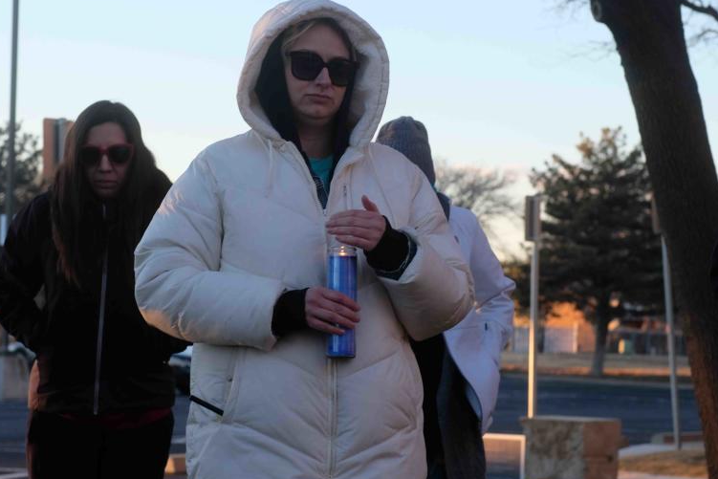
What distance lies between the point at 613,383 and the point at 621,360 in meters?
23.3

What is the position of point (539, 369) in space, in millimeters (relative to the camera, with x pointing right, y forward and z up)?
(6756, 57976, -4862)

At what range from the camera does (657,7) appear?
8.18m

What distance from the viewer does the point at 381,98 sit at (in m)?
3.68

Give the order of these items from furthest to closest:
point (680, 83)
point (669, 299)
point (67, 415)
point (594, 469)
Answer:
point (669, 299), point (594, 469), point (680, 83), point (67, 415)

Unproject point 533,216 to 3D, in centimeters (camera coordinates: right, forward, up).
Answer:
(175, 1554, 23)

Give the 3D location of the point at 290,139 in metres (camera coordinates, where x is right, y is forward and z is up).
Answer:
(-0.16, 3.61, 0.23)

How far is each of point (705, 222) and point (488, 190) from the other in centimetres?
6216

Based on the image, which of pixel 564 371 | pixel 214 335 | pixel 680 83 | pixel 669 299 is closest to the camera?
pixel 214 335

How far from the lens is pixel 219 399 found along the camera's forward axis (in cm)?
325

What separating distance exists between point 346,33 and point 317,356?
0.84 meters

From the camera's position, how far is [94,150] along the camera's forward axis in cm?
512

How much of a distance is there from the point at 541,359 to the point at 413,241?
6712 cm

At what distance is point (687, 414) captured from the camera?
31574mm

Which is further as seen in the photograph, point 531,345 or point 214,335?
point 531,345

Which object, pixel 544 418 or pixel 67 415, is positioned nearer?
pixel 67 415

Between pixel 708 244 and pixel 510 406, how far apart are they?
848 inches

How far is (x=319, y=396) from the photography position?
10.7ft

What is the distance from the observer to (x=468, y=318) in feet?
16.2

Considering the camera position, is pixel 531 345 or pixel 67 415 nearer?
pixel 67 415

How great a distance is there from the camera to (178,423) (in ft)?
68.5

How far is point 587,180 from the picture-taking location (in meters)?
56.3

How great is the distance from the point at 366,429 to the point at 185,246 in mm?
563
